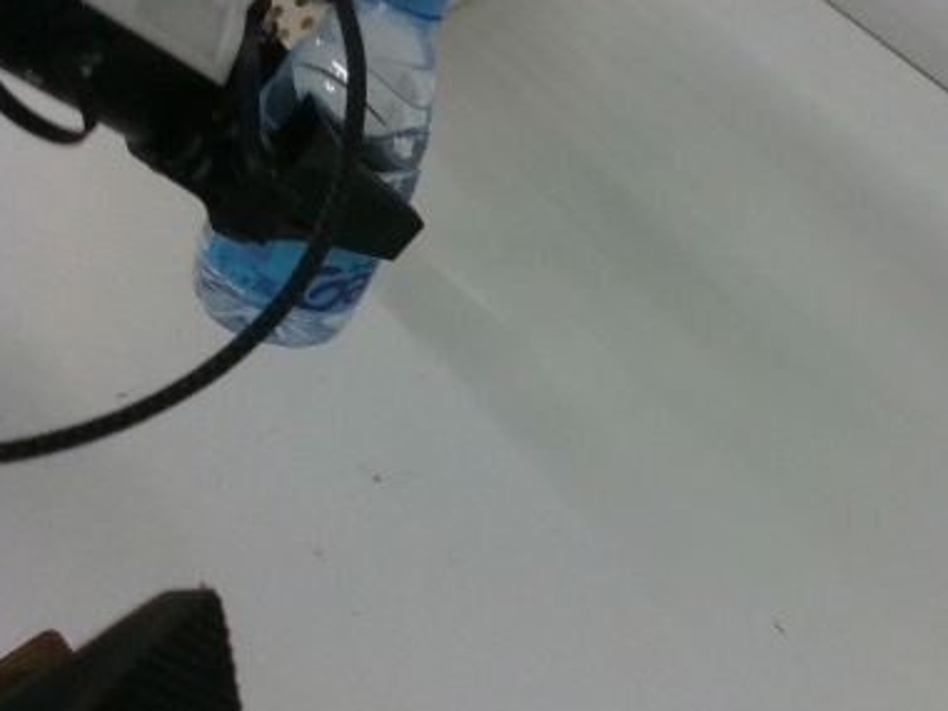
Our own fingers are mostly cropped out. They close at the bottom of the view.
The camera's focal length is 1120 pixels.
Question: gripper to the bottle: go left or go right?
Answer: Pretty sure it's left.

